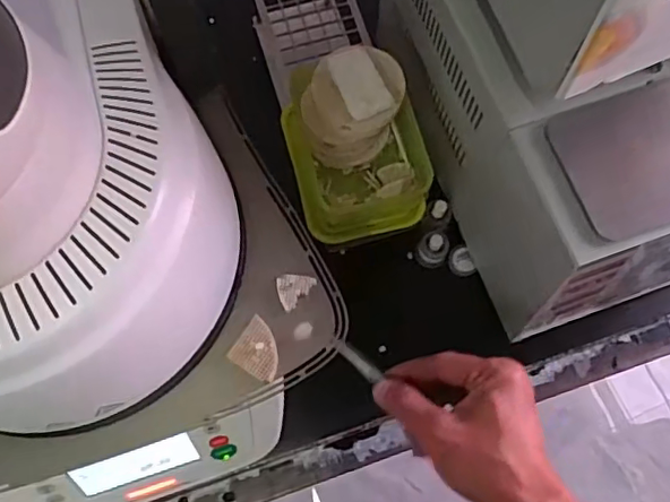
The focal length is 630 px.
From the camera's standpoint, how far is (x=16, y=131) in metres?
0.278

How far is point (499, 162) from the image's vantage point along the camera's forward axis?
0.490 m

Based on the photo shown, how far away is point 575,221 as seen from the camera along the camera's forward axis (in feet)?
1.416

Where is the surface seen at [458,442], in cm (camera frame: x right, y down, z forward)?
(7.5, 11.6, 38.4)

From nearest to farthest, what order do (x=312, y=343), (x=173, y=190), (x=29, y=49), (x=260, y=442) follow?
1. (x=29, y=49)
2. (x=173, y=190)
3. (x=312, y=343)
4. (x=260, y=442)

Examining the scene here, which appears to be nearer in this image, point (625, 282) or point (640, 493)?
point (625, 282)

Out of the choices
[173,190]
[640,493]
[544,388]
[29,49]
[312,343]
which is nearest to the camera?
[29,49]

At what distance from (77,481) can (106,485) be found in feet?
0.075

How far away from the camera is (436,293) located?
0.622 meters

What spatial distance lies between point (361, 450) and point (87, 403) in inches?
10.61

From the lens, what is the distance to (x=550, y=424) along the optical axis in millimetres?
1294

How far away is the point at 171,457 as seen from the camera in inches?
20.24

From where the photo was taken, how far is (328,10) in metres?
0.638

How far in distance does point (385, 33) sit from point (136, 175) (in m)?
0.389

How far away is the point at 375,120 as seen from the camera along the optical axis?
522 mm

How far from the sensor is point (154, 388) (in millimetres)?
436

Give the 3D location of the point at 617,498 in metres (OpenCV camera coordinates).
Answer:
(0.559, 0.489, 1.253)

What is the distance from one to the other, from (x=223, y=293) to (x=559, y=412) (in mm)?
1042

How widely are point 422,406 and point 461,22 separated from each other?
0.287m

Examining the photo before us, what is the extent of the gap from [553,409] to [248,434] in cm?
94.2

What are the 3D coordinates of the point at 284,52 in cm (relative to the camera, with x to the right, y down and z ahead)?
(-5.0, -19.6, 62.6)

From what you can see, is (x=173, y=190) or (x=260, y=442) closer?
(x=173, y=190)
